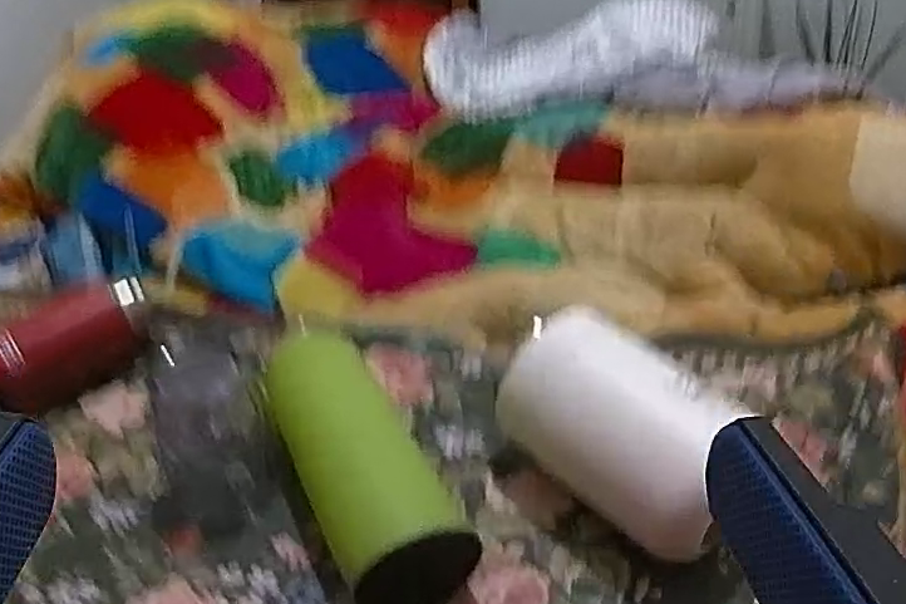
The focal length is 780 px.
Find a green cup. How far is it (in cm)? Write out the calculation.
Pixel: (368, 471)
Endpoints: (305, 505), (418, 442)
Span in pixels = sqrt((418 - 305)^2 + (505 - 442)^2) = 129 px
True span: about 6.5 cm
Depth = focal length * true span / span in pixels = 780 * 6.5 / 129 = 39.3 cm
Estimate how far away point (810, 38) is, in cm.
197.3
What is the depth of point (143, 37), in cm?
106.3
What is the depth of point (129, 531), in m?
0.399
